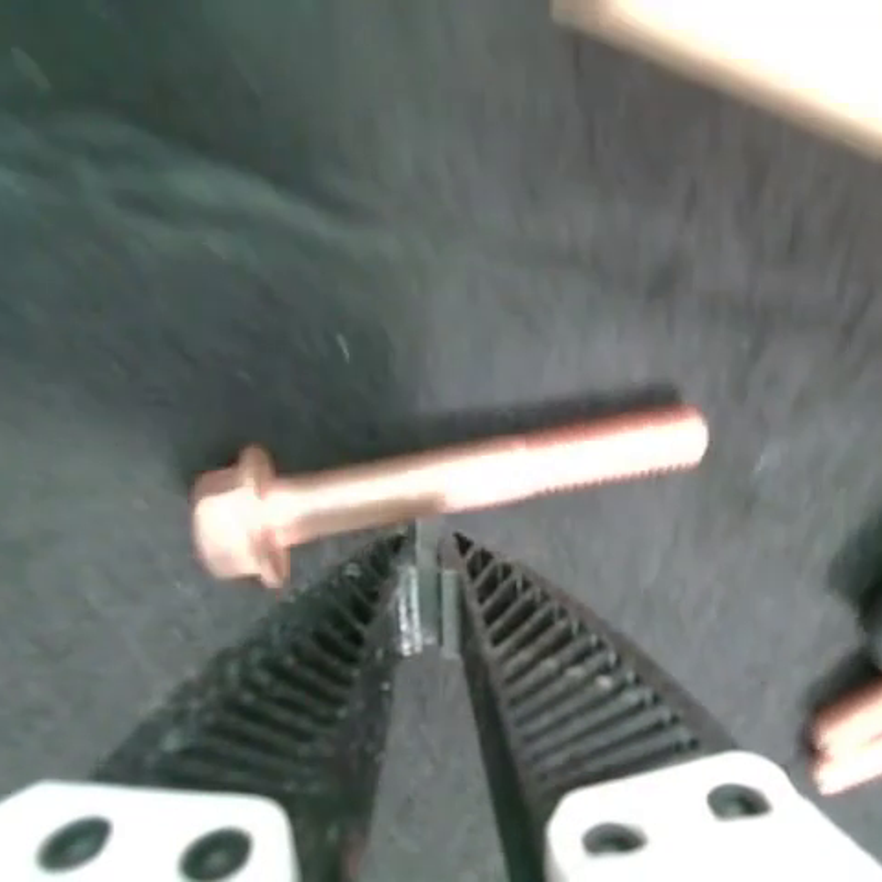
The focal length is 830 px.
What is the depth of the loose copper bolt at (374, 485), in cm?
13.5
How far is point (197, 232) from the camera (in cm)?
12.7
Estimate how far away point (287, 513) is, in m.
0.136
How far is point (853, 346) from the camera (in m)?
0.139
